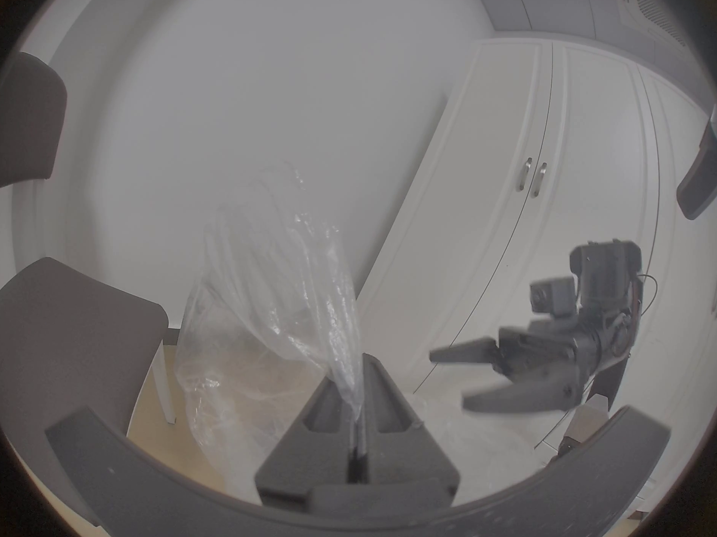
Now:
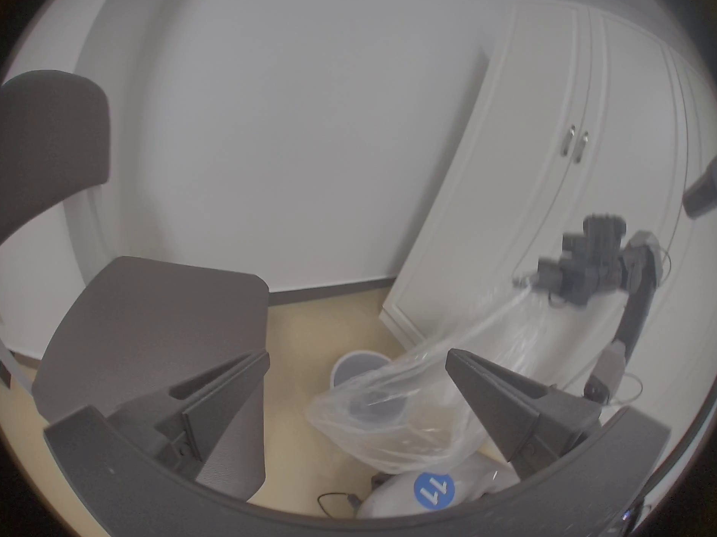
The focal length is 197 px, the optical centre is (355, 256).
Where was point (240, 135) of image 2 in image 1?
[184, 157]
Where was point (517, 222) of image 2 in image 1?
[470, 265]
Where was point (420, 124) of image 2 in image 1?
[375, 166]
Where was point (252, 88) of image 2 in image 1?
[203, 111]
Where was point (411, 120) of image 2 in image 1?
[366, 162]
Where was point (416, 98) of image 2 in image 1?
[372, 139]
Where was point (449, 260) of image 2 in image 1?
[397, 308]
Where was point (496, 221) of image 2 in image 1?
[447, 265]
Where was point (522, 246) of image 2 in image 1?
[476, 291]
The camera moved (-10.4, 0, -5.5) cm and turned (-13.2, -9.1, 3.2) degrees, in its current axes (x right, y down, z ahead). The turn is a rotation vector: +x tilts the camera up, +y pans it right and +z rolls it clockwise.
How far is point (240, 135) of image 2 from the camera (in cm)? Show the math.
Same point in image 1: (184, 157)
Lens distortion: too large to triangulate
Estimated depth ≈ 46.5 cm
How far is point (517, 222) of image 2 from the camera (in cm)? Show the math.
Same point in image 1: (470, 265)
Lens distortion: too large to triangulate
Estimated depth ≈ 51.0 cm
